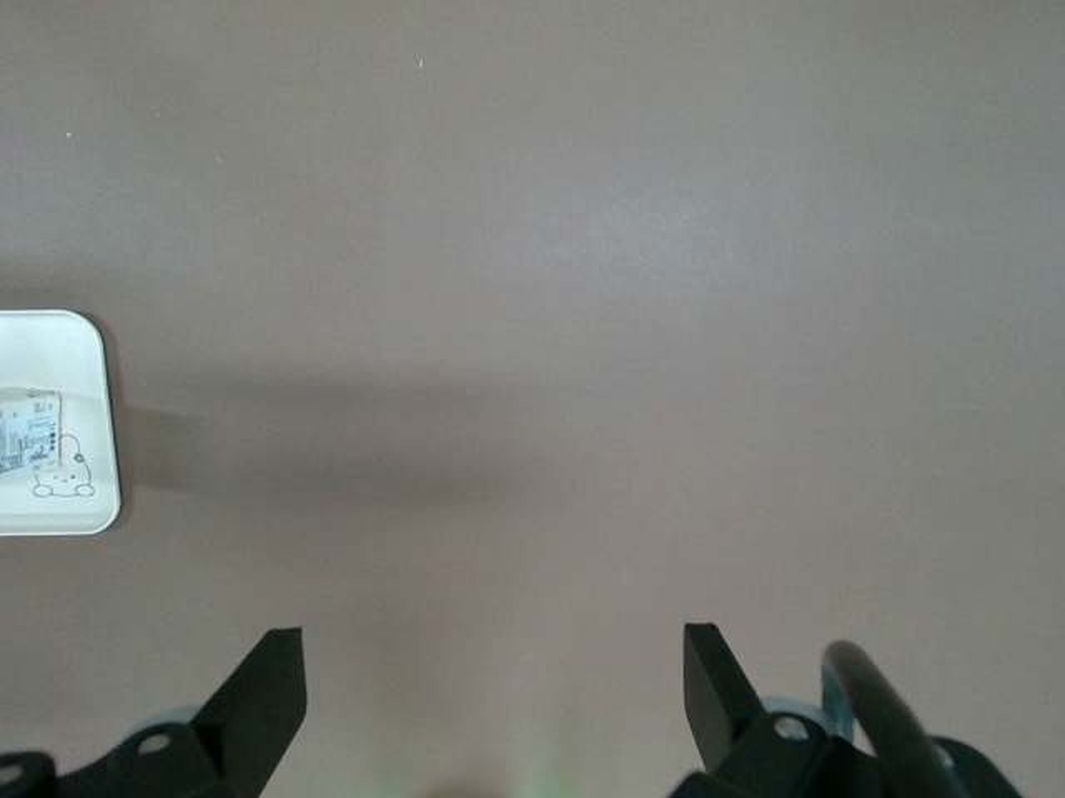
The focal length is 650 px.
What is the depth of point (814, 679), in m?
0.673
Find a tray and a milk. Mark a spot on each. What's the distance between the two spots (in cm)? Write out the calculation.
Tray: at (92, 418), depth ≈ 61.6 cm
Milk: at (30, 446), depth ≈ 62.0 cm
Offset in the image plane ≈ 6.9 cm
Depth offset = 62.0 - 61.6 = 0.4 cm
Distance = sqrt(offset in the image plane^2 + depth offset^2) = sqrt(6.9^2 + 0.4^2) = 6.9 cm
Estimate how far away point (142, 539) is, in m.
0.643
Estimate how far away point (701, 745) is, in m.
0.134
